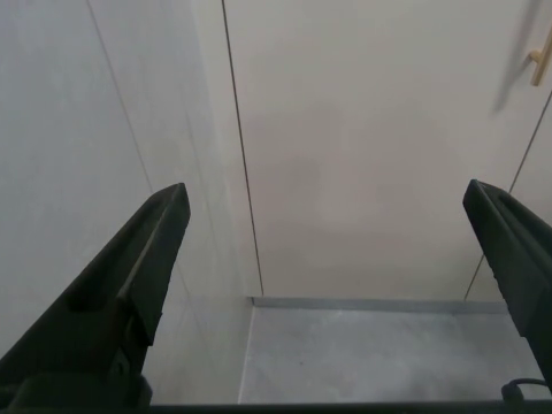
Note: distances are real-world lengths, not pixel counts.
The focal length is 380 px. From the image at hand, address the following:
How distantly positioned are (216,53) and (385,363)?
0.636 m

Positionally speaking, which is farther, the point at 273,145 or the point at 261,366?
the point at 261,366

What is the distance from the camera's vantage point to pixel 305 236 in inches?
22.33

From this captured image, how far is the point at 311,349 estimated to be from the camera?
74.6 cm

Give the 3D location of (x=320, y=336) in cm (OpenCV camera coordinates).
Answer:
(9.2, 26.6, 76.0)

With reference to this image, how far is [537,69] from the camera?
0.386 meters

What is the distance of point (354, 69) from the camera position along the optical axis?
0.405 m

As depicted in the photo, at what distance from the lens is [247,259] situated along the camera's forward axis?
61.1 cm

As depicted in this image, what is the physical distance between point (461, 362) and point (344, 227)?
0.414 metres

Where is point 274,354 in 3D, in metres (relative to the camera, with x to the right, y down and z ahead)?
(-0.002, 0.294, 0.742)

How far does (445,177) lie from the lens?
0.487 metres

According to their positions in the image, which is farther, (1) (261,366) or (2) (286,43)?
(1) (261,366)

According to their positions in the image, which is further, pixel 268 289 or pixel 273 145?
pixel 268 289

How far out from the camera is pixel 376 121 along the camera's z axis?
443 mm

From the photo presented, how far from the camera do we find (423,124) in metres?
0.441

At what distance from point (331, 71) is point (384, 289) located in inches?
15.39

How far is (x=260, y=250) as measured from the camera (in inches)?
23.38

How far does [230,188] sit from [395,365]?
0.493 metres

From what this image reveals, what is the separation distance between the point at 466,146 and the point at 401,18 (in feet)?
0.596

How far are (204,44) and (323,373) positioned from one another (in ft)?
2.006

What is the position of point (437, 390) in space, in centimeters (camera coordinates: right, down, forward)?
(30.6, 34.8, 68.0)
